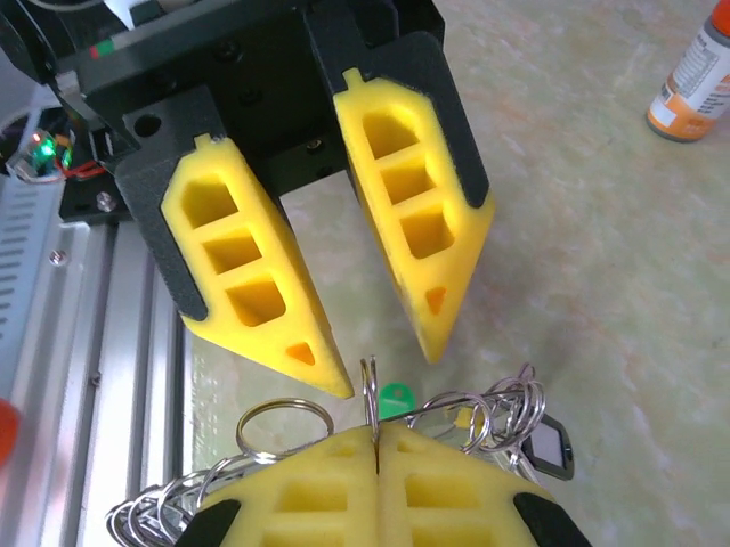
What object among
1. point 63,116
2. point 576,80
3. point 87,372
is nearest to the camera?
point 87,372

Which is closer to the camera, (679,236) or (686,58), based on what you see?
(679,236)

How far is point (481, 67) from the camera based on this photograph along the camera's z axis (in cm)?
44.2

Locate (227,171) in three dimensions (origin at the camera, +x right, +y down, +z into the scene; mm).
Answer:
(-30, -22, 96)

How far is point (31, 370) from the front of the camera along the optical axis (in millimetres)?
265

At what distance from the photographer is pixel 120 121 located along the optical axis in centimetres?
10.4

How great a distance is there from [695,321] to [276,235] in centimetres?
31.2

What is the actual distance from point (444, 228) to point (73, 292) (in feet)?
0.941

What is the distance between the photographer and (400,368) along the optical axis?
27.1 centimetres

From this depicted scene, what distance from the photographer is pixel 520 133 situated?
390 millimetres

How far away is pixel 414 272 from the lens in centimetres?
9.7

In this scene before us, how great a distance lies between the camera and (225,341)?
0.096 metres

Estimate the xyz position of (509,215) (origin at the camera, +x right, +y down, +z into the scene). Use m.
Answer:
(0.108, -0.044, 0.338)

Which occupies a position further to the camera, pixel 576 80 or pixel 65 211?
pixel 576 80

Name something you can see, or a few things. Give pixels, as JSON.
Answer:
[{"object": "thin split ring", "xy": [371, 383]}]

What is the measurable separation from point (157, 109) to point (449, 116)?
6.7 cm

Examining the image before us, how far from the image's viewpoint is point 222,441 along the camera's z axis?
246 mm

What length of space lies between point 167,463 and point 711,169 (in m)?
0.465
